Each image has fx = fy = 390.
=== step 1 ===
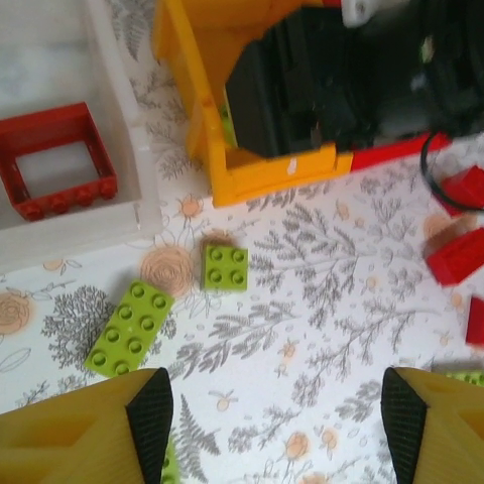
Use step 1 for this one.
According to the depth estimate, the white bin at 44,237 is 0.234 m from the camera.
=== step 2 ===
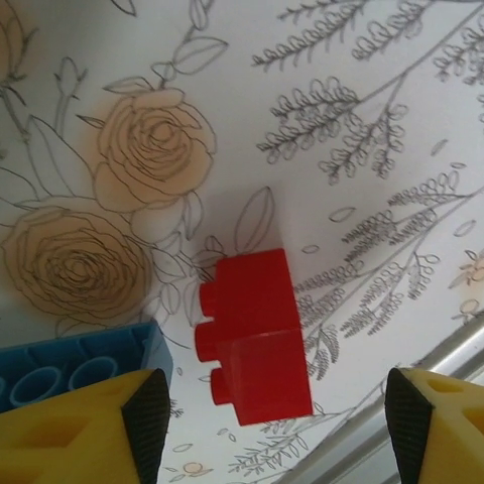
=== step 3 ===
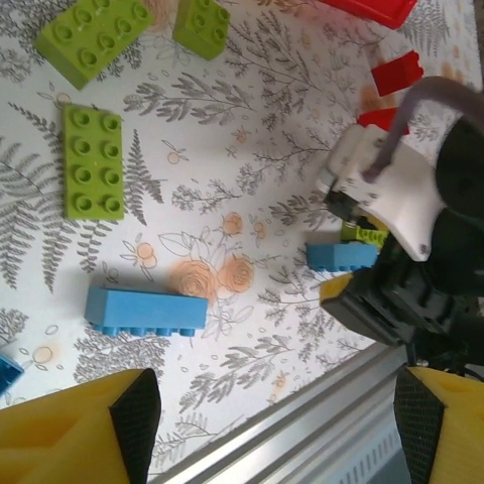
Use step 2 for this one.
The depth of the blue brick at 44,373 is 0.105 m.
